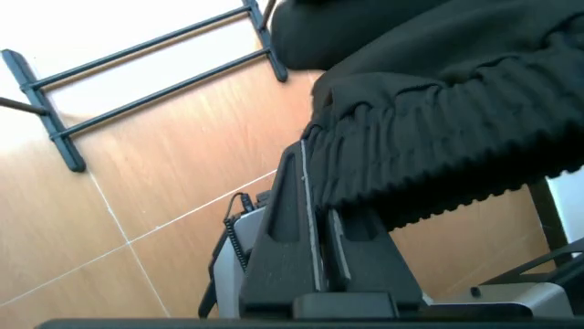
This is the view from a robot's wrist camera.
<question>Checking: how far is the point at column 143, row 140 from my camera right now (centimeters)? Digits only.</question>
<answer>112.5</answer>
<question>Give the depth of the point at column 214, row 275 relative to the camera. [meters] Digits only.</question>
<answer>0.897</answer>
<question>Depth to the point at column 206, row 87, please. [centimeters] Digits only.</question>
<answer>118.9</answer>
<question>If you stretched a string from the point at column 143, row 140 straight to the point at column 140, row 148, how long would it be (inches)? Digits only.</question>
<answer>1.3</answer>
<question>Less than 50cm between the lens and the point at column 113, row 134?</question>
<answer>No</answer>
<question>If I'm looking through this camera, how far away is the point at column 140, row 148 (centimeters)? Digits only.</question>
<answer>112.1</answer>
